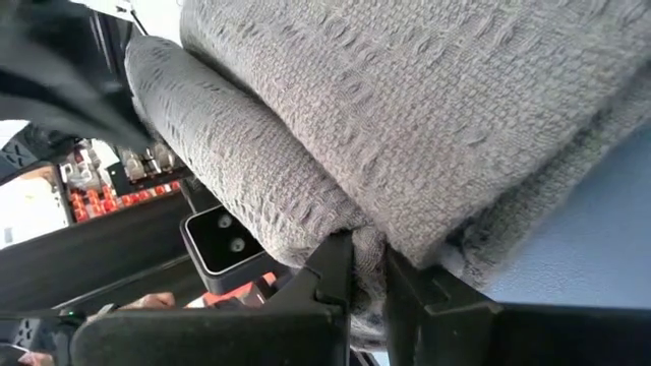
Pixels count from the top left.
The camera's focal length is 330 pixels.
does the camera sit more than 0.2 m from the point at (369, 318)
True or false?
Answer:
False
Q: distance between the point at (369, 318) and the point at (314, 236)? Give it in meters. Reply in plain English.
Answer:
The distance of the point at (369, 318) from the point at (314, 236) is about 0.028 m.
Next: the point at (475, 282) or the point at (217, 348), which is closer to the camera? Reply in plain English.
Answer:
The nearer to the camera, of the point at (475, 282) and the point at (217, 348), is the point at (217, 348).
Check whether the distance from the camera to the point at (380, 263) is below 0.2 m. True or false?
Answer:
True
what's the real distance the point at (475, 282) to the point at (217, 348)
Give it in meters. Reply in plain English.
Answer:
The distance from the point at (475, 282) to the point at (217, 348) is 0.074 m.
